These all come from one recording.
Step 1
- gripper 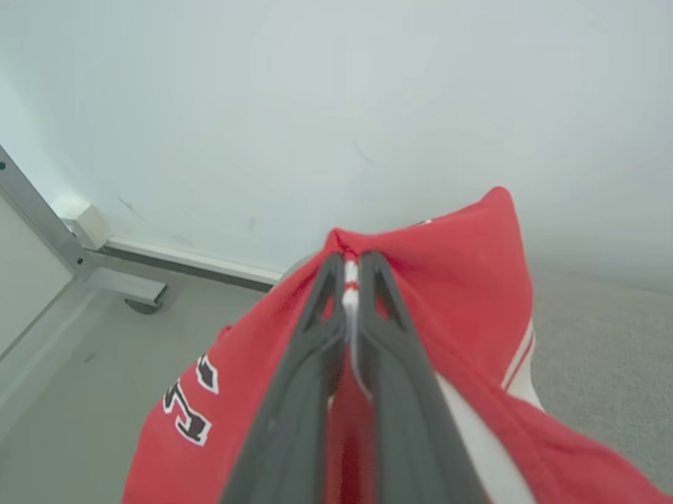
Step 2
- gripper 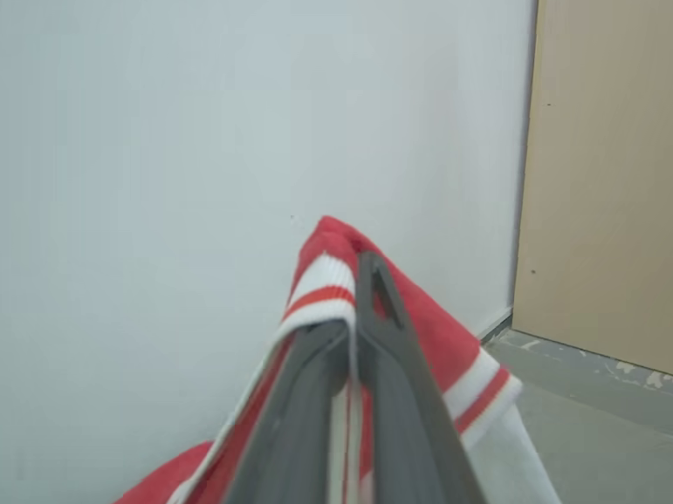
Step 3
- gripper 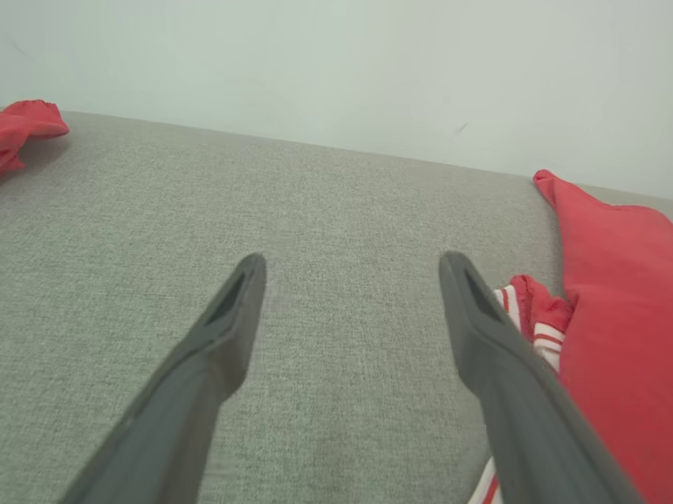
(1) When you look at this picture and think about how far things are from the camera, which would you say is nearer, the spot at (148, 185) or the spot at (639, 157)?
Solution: The closer one is the spot at (148, 185).
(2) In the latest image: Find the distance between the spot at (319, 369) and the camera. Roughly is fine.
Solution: That's 203 mm.
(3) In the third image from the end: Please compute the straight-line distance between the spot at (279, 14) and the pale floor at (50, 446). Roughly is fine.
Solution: approx 745 mm
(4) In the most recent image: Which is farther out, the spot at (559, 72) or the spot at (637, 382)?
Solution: Farther: the spot at (559, 72)
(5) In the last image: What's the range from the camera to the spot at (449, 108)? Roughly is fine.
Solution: Somewhere near 608 mm.
